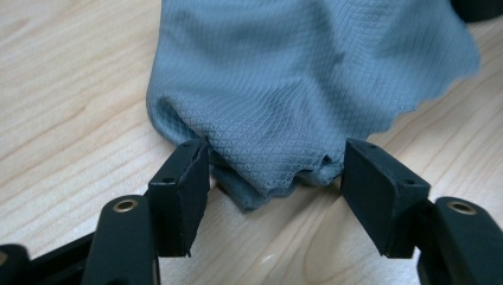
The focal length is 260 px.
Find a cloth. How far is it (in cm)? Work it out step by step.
Location: (297, 77)
Edges: (147, 105), (418, 105)
Size in the image = 418 - 147 = 271 px
True size ~ 10.8 cm
Distance = focal length * true size / size in the image = 260 * 10.8 / 271 = 10.4 cm
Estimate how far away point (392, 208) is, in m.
0.066
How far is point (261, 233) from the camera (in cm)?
10.1
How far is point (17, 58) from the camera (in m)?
0.151
